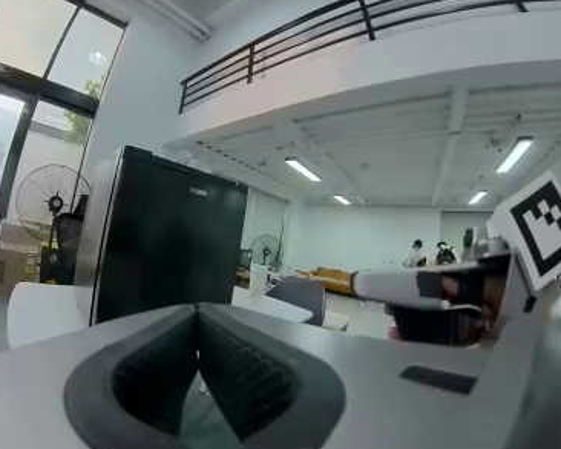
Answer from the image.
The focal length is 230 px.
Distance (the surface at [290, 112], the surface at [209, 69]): 2.2 metres
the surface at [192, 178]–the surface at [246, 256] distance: 5.1 metres
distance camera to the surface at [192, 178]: 0.6 metres
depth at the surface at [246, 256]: 5.6 metres
